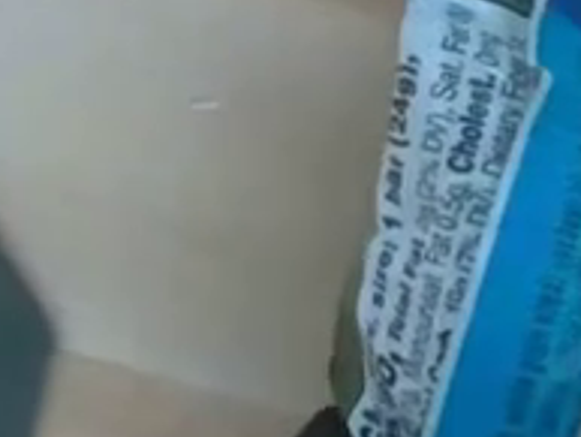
viewer distance to the spot at (x=422, y=152) = 8.0 cm
the spot at (x=510, y=61) depth (from camera) = 7.8 cm
camera-to-spot at (x=230, y=206) distance = 10.0 cm
measured distance the spot at (x=510, y=61) to the blue oatmeal-raisin bar seen at (x=522, y=333) = 2.2 cm
sensor-to-blue oatmeal-raisin bar seen at (x=522, y=333) distance = 7.8 cm
the spot at (x=194, y=88) camera range = 9.7 cm
